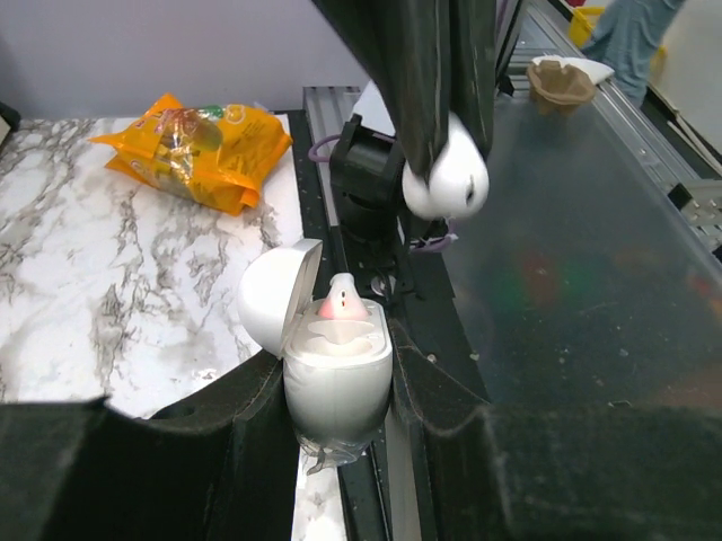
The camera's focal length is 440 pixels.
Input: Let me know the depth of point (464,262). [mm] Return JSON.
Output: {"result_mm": 535}
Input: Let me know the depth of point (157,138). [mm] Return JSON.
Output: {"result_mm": 507}
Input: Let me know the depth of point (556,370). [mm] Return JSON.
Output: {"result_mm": 460}
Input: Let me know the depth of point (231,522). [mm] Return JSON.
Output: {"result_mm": 67}
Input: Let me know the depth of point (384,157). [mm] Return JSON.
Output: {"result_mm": 415}
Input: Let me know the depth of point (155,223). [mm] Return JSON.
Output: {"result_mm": 520}
